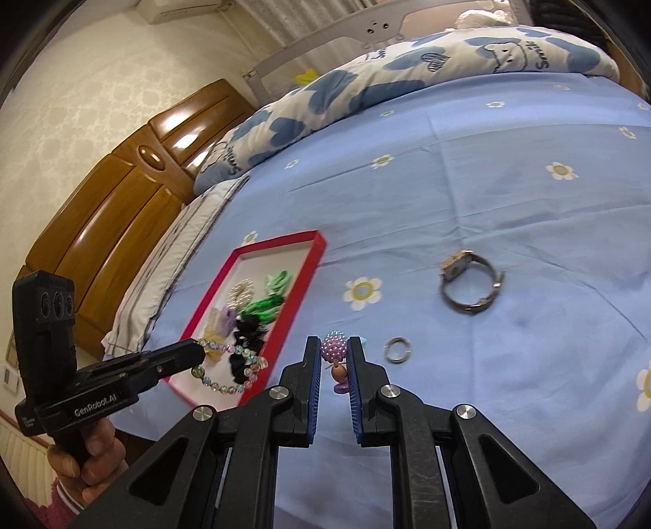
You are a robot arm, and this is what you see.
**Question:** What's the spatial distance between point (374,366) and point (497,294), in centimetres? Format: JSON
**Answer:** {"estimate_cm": 16.5}

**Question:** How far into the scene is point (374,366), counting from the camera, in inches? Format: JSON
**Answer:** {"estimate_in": 3.9}

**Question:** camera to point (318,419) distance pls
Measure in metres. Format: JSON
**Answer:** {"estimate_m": 0.202}

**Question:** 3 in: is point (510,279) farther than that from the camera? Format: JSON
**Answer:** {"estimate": true}

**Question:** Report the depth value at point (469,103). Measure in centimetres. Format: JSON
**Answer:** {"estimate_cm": 44.0}

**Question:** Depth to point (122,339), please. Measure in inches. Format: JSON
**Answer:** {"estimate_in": 20.7}

